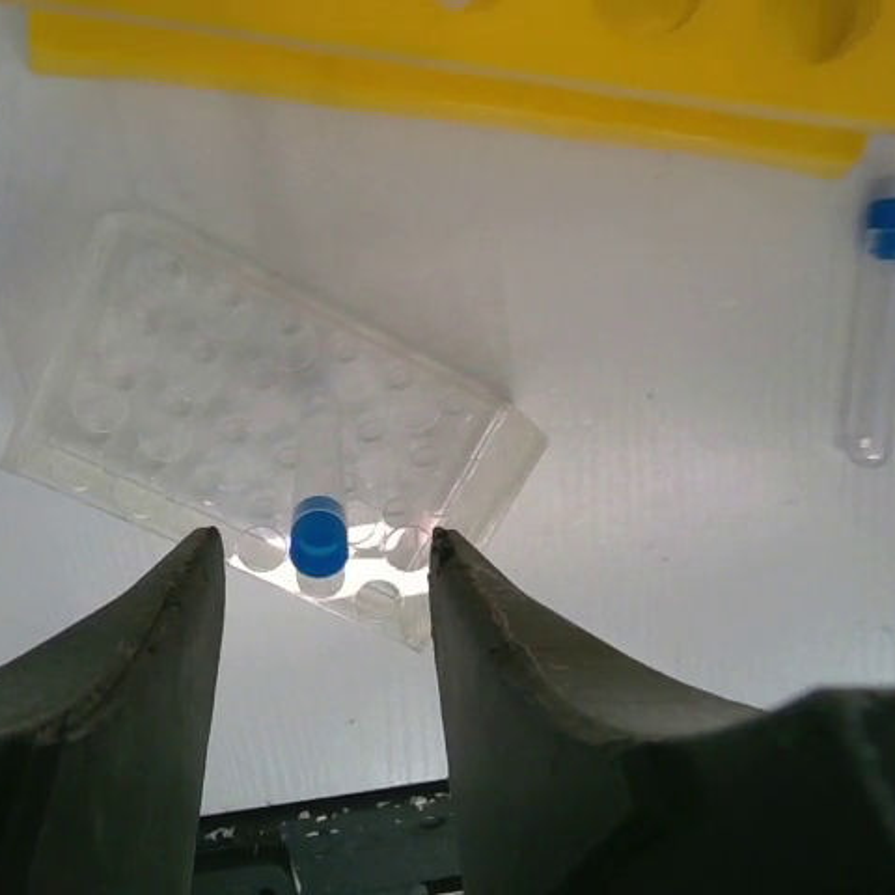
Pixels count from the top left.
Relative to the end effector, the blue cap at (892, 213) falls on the right.
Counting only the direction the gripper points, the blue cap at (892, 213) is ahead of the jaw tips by 0.120 m.
